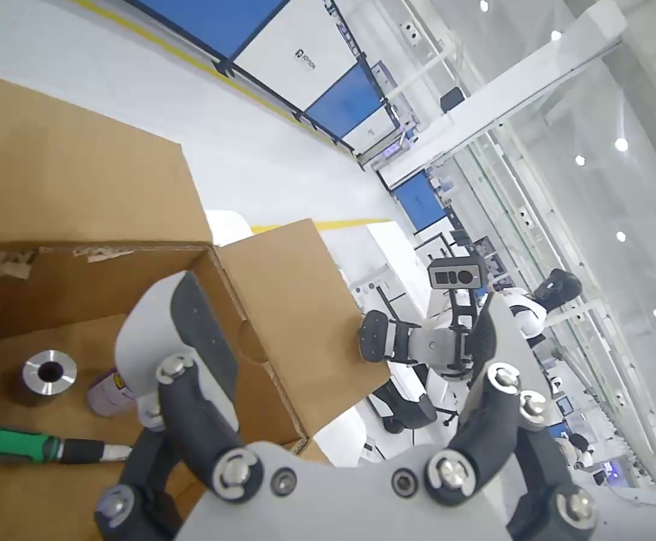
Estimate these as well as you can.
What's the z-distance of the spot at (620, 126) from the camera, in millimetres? 4348
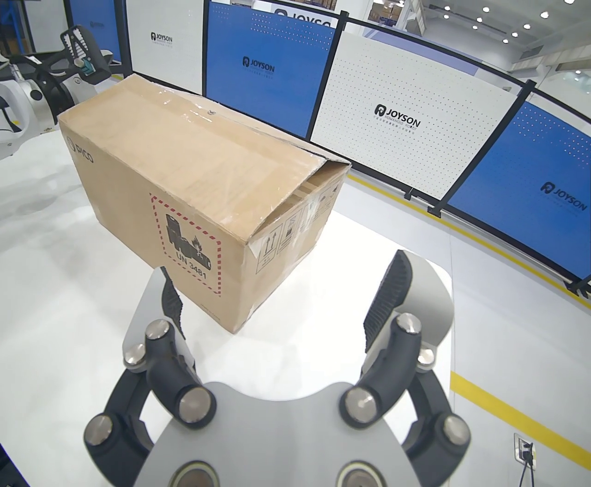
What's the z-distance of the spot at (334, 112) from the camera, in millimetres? 2138
